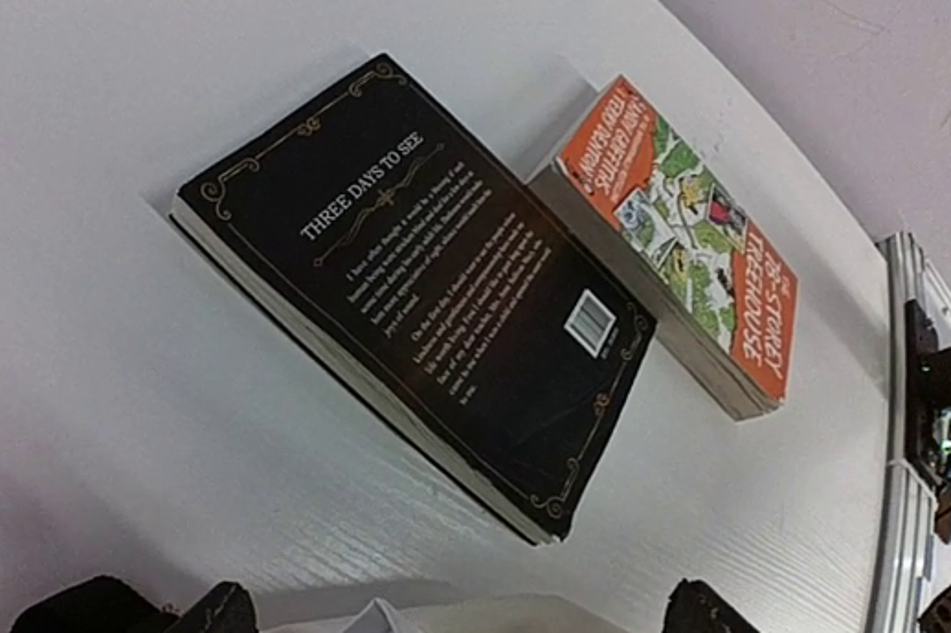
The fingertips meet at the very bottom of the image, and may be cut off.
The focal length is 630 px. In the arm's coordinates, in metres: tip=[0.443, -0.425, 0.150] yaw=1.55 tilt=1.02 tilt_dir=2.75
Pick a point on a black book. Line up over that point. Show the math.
Black book: at (421, 299)
Where the gripper would land: (278, 595)
Gap right in the image ≈ 0.044 m
Gap up in the image ≈ 0.122 m
Image right, in the arm's axes = (cos(yaw), sin(yaw)) = (cos(1.55), sin(1.55)) = (0.021, 1.000)
Image up, in the arm's axes = (-sin(yaw), cos(yaw)) = (-1.000, 0.021)
Move = gap right · image right + gap up · image up = 0.044 · (0.021, 1.000) + 0.122 · (-1.000, 0.021) = (-0.121, 0.047) m
New position = tip + move = (0.443, -0.425) + (-0.121, 0.047) = (0.322, -0.378) m
Length of the move = √((-0.121)² + 0.047²) = 0.130 m
Already lined up (within 0.02 m)? 0.130 ≥ 0.02, so no
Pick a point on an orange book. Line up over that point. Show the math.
Orange book: at (687, 235)
Where the gripper would land: (278, 595)
Gap right in the image ≈ 0.207 m
Gap up in the image ≈ 0.197 m
Image right, in the arm's axes = (cos(yaw), sin(yaw)) = (cos(1.55), sin(1.55)) = (0.021, 1.000)
Image up, in the arm's axes = (-sin(yaw), cos(yaw)) = (-1.000, 0.021)
Move = gap right · image right + gap up · image up = 0.207 · (0.021, 1.000) + 0.197 · (-1.000, 0.021) = (-0.193, 0.211) m
New position = tip + move = (0.443, -0.425) + (-0.193, 0.211) = (0.250, -0.214) m
Length of the move = √((-0.193)² + 0.211²) = 0.286 m
Already lined up (within 0.02 m)? 0.286 ≥ 0.02, so no
